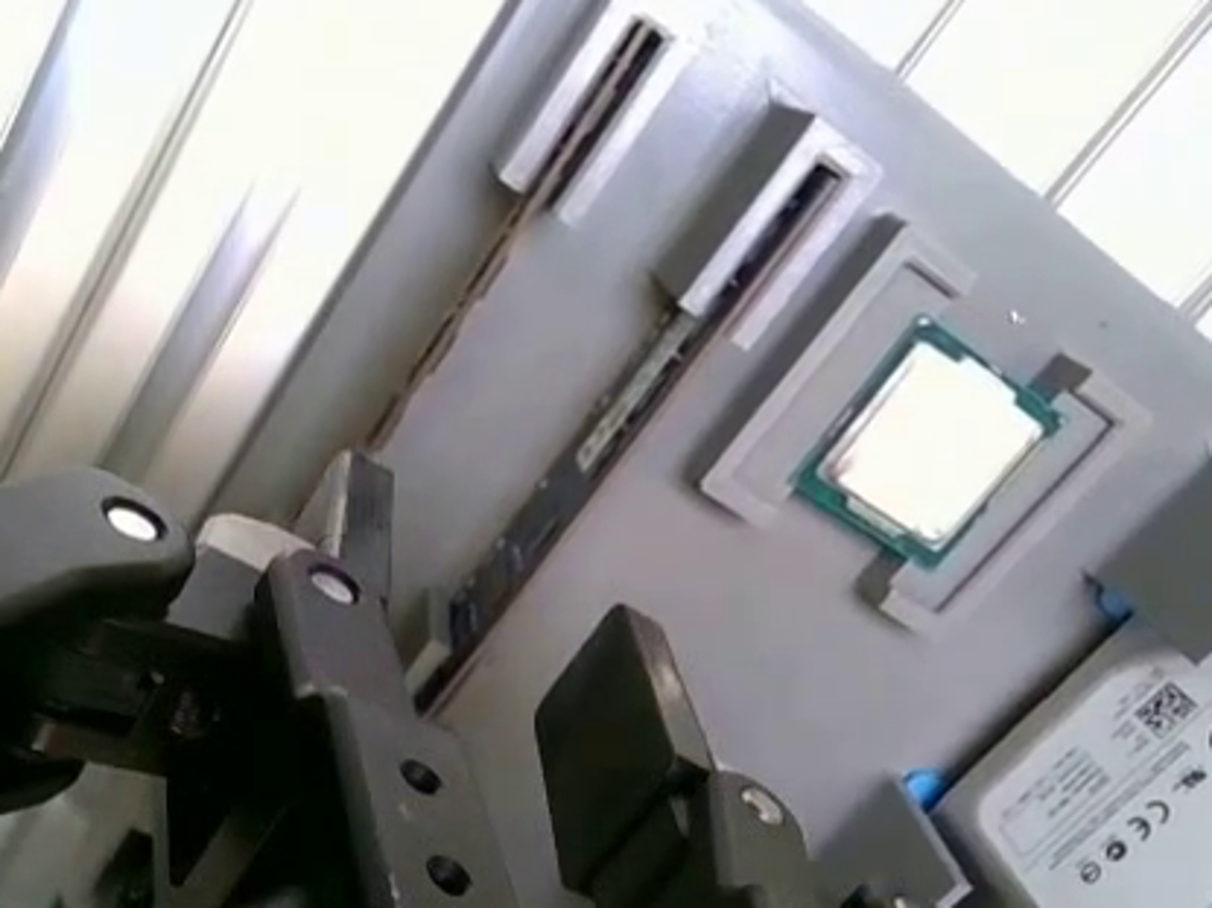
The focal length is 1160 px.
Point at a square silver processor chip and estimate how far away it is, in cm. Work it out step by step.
Pixel: (944, 430)
Endpoints: (873, 521), (991, 375)
Apparent span = sqrt((991 - 873)^2 + (521 - 375)^2) = 188 px
Real span ≈ 3.3 cm
Depth = focal length * real span / apparent span = 1160 * 3.3 / 188 = 20.4 cm
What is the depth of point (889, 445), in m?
0.214
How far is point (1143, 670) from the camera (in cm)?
23.0
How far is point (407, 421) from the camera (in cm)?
22.1
